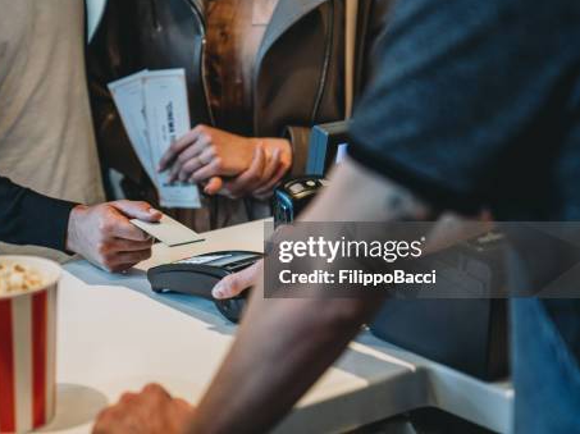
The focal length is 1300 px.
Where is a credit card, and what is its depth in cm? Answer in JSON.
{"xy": [169, 231], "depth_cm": 147.1}
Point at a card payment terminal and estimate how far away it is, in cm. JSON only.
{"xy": [204, 277], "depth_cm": 139.1}
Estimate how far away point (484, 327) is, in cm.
120.1
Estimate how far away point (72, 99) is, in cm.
187.5
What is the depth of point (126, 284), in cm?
150.2
